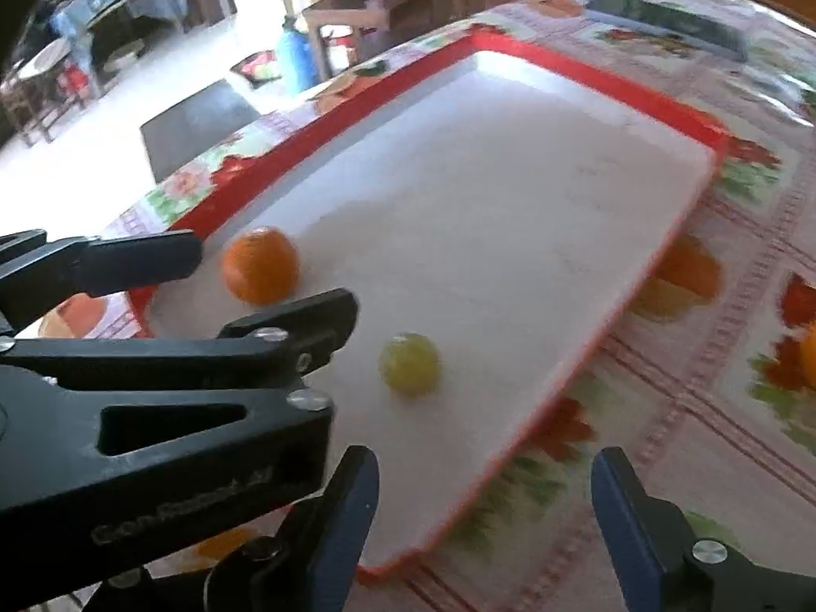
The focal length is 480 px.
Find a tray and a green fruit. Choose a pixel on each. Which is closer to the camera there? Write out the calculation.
Tray: at (493, 208), depth ≈ 24.4 cm
Green fruit: at (406, 360), depth ≈ 17.5 cm
Comparison: 17.5 < 24.4
Closer to the camera: green fruit
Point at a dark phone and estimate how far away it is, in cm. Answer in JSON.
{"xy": [607, 6], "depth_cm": 38.6}
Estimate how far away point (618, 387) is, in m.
0.192
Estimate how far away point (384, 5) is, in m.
1.143
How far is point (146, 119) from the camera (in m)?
1.840
